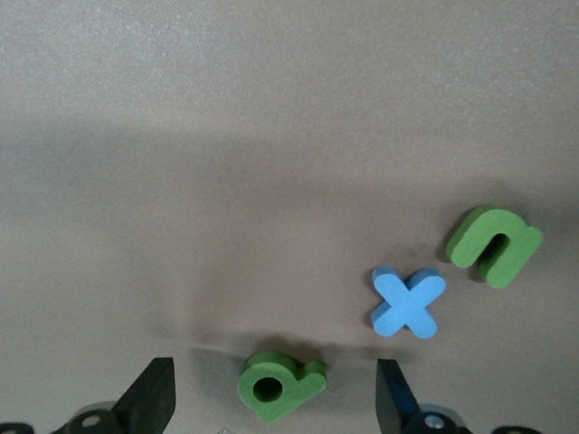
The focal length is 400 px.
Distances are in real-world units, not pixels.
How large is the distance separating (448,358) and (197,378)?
0.327ft

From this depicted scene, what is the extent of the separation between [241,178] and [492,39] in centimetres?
9.1

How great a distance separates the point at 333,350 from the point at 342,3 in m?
0.12

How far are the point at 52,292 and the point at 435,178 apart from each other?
151 mm

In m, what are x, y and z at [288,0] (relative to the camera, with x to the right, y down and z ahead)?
(0.000, -0.067, 0.128)

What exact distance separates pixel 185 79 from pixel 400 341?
121mm

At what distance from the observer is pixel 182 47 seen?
0.13 m

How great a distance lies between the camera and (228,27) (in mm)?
131

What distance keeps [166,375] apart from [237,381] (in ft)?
0.10

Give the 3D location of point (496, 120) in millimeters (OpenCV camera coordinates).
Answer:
(67, -31, 130)

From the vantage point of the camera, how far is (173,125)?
0.14 metres

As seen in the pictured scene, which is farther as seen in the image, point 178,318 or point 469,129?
point 178,318

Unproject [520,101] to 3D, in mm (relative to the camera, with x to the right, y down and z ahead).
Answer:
(74, -37, 128)

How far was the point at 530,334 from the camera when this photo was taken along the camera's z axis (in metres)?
0.14

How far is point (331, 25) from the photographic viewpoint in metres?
0.13

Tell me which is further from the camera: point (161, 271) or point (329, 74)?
point (161, 271)

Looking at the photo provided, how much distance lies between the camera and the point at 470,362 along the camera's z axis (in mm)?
149

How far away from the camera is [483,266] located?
0.14 metres

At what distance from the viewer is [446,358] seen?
0.492 ft

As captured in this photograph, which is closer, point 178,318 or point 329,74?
point 329,74

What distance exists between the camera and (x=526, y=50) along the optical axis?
0.408 ft
